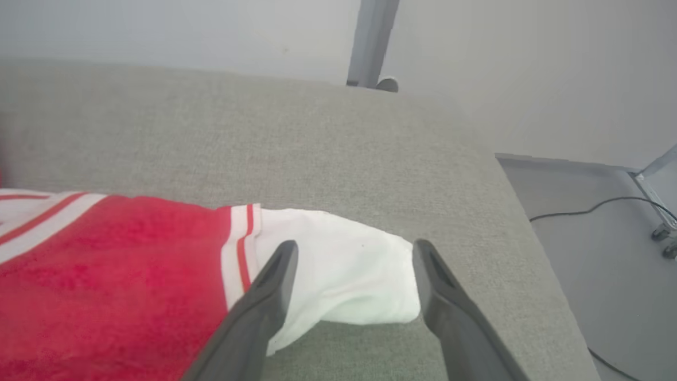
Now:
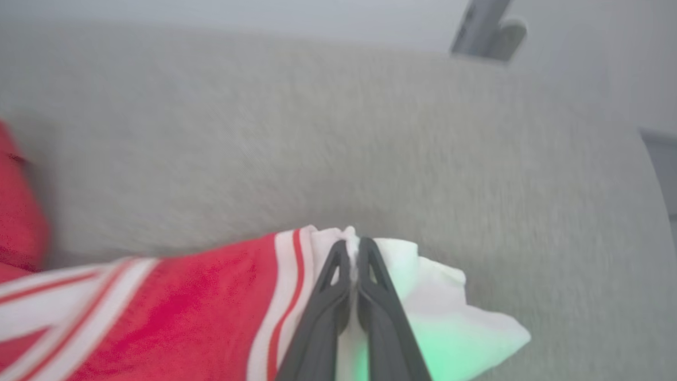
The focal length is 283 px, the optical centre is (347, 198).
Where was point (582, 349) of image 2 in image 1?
[457, 246]
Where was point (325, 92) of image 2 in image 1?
[258, 106]
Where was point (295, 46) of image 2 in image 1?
[236, 82]
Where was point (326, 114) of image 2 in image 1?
[260, 117]
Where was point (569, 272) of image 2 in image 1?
[439, 201]
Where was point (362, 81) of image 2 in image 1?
[284, 100]
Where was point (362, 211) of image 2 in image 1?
[289, 169]
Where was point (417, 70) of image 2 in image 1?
[322, 96]
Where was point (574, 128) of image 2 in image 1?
[428, 126]
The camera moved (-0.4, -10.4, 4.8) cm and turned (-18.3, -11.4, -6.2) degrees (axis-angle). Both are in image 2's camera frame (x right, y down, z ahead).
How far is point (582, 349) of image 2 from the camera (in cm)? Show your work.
Same point in image 1: (457, 246)
Lens distortion: too large to triangulate
Depth ~ 15.2 cm
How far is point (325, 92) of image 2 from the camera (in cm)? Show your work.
Same point in image 1: (258, 106)
Lens distortion: small
Without the rotation = (258, 106) rotated by (18.3, 11.4, 6.2) degrees = (324, -11)
Shift in y = -11 - 92 = -103 px
Pixels from centre = -11 - 198 = -209 px
Depth = (focal length * move down - pixels from centre * move ahead) / shift = (283 * (-10.4) - (-209) * 4.8) / (-103) = (-2943.2 - (-1003.2)) / (-103) = -1940 / (-103) = 18.8 cm
